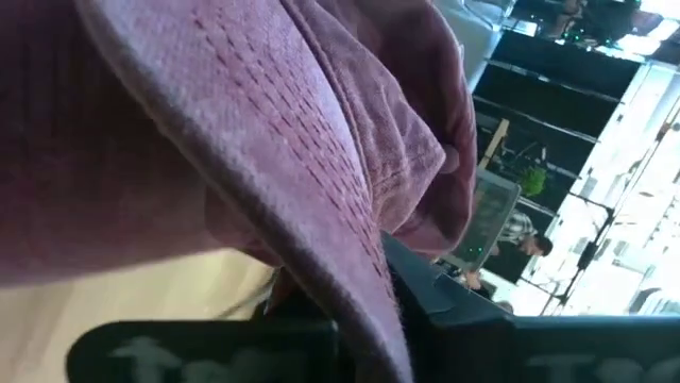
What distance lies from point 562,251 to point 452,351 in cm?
384.7

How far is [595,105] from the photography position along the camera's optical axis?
10.108 ft

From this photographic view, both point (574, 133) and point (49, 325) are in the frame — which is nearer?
point (49, 325)

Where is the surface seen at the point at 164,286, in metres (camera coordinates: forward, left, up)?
(0.245, 0.125, -0.067)

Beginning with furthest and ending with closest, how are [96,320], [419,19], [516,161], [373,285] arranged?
[516,161], [96,320], [419,19], [373,285]

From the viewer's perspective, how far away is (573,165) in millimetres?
3133

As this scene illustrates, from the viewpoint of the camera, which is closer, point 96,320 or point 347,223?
point 347,223

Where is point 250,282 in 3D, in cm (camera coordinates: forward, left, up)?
(35.0, 9.0, -9.1)

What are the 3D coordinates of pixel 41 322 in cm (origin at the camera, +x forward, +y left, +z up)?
(17.9, 15.6, -6.8)

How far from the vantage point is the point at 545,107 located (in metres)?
3.221

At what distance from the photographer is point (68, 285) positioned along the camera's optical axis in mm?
182

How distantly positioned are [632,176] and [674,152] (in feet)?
1.113

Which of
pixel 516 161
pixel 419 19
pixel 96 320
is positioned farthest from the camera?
pixel 516 161

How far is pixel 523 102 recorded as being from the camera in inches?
130.13

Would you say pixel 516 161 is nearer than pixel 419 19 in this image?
No

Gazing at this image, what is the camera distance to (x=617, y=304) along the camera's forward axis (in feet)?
10.198

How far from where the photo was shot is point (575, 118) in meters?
3.125

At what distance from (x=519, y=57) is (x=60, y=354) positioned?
3882 millimetres

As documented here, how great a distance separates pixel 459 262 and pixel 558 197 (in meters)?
2.271

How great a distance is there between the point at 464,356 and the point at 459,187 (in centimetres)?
13.7

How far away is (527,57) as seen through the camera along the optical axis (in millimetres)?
3253

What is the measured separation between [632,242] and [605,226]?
284mm

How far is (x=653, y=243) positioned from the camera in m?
3.030
